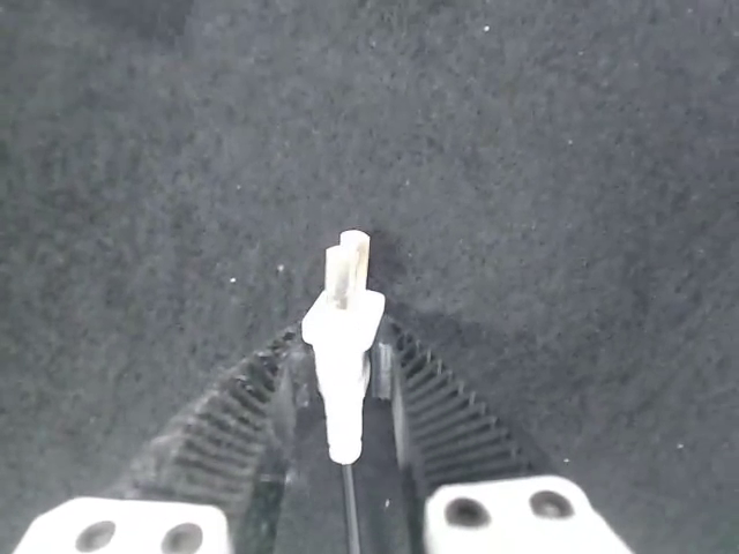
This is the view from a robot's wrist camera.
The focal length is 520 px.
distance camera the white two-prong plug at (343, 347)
The image puts the white two-prong plug at (343, 347) at a depth of 111 mm.
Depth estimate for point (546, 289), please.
The estimated depth of point (546, 289) from the camera is 123 mm.
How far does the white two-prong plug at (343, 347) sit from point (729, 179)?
The vector from point (729, 179) to the white two-prong plug at (343, 347) has a length of 97 mm.
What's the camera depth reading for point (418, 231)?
From where the picture was taken, point (418, 231) is about 119 mm away.
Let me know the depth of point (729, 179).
By my estimate, point (729, 179) is 122 mm from the camera.
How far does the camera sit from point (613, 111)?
In camera coordinates, point (613, 111) has a depth of 117 mm.
